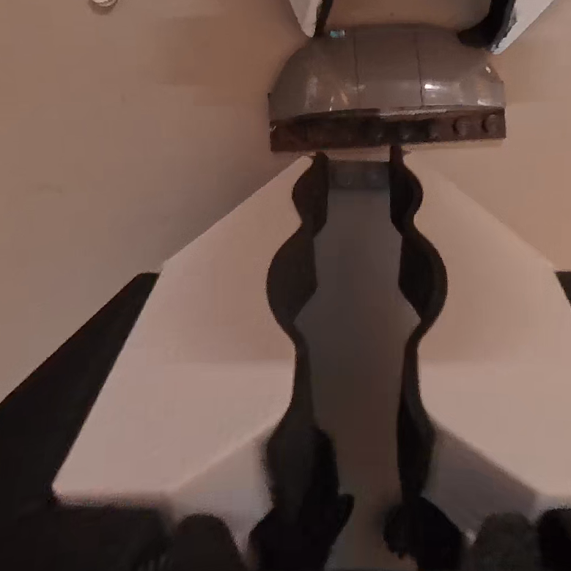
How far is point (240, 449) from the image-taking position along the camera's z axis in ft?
0.234

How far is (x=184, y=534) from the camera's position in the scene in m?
0.064

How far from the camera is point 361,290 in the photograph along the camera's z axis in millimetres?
163

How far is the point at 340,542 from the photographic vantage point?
0.558 feet

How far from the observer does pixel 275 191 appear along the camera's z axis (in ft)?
0.372

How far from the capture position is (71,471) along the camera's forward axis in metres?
0.072

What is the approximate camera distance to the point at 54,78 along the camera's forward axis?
0.544 ft

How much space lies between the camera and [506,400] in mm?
73

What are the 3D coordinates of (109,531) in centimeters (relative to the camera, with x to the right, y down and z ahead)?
(-1.7, 2.4, 6.6)

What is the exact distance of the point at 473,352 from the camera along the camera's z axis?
0.079m
